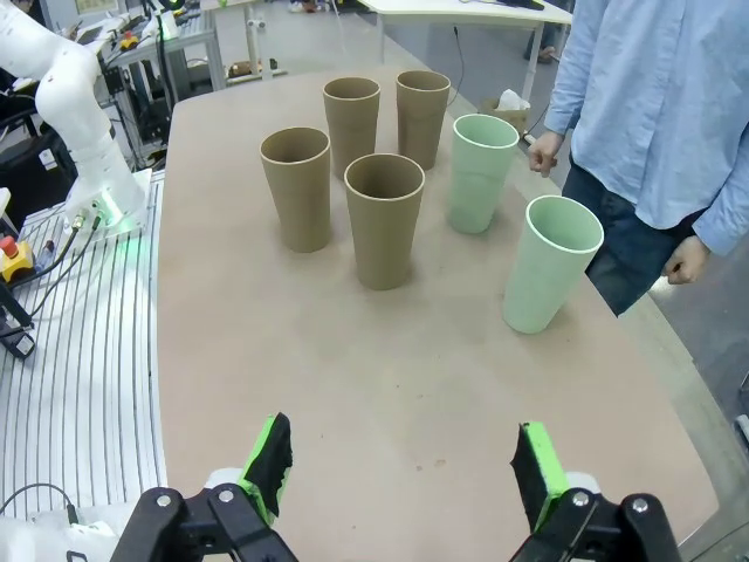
[request] Based on this photo, what's the distance between the tan cup at column 297, row 178 and the mint cup at column 552, row 225? Report lengths in inches. A rough figure will do.
[reply] The straight-line distance between the tan cup at column 297, row 178 and the mint cup at column 552, row 225 is 12 inches.
[request] distance from camera to the mint cup at column 552, row 225? Report lengths in inches. A rough figure will do.
[reply] In camera coordinates, the mint cup at column 552, row 225 has a depth of 18 inches.
[request] camera to the tan cup at column 297, row 178 distance pls
Report lengths in inches. A rough figure will do.
[reply] The estimated depth of the tan cup at column 297, row 178 from the camera is 19 inches.
[request] narrower than 2 inches, the tan cup at column 297, row 178?
[reply] no
